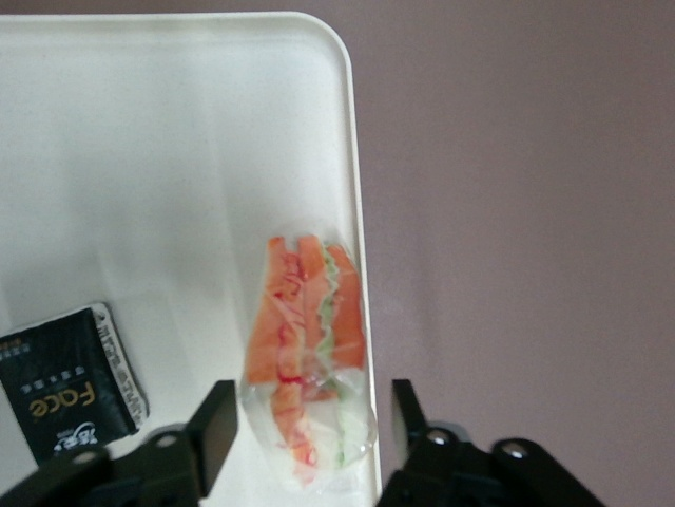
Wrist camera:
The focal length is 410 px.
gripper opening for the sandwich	0.053m
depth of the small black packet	0.208m
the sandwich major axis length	0.122m
